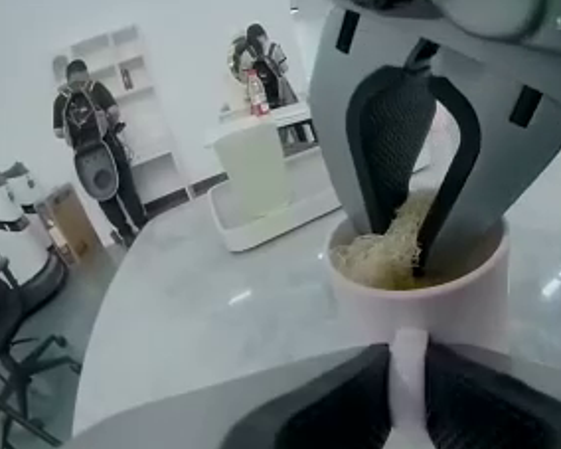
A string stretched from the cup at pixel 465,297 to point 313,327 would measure 15.2 centimeters.
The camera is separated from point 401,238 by 12.7 centimeters.
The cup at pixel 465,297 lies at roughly 8.2 centimeters from the camera.
